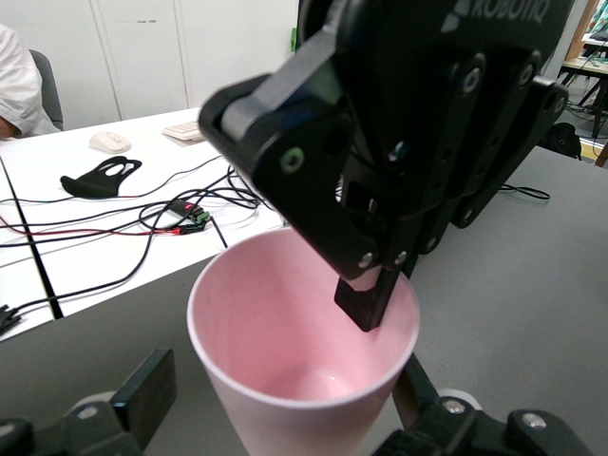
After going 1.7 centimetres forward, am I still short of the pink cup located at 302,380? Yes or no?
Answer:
Yes.
